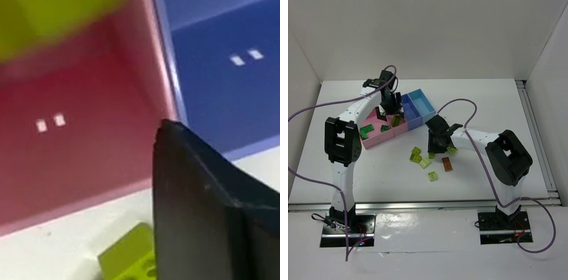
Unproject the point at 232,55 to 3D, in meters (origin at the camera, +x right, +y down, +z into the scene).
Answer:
(0.033, -0.031, 0.218)

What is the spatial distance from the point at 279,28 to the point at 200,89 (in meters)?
0.043

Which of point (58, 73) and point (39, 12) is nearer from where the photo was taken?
point (39, 12)

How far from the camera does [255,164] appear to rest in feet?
0.984

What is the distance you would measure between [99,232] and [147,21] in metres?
0.167

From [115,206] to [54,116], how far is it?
9.3 centimetres

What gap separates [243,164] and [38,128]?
125 millimetres

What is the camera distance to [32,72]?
227mm

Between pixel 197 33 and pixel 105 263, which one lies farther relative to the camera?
pixel 105 263

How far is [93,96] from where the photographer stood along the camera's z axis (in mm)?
213

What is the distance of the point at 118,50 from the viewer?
0.218 meters

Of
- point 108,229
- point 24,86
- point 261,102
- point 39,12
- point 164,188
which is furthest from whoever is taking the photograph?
point 108,229

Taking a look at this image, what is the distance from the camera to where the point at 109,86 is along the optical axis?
0.707ft

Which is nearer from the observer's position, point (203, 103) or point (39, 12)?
point (39, 12)

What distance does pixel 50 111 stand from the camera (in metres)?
0.212

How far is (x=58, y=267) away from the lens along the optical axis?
30.7cm

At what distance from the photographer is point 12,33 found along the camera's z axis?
168 mm

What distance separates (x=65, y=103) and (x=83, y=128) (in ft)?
0.057

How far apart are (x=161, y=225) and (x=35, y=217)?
52 millimetres

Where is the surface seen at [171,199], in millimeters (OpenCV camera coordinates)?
(6, 13, 129)

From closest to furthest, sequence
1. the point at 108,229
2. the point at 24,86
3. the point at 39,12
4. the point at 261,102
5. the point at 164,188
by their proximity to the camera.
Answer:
the point at 164,188 < the point at 39,12 < the point at 261,102 < the point at 24,86 < the point at 108,229

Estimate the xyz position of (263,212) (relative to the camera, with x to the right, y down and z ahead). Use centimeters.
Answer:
(1.8, 1.1, 9.6)

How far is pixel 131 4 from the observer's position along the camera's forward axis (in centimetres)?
16.4
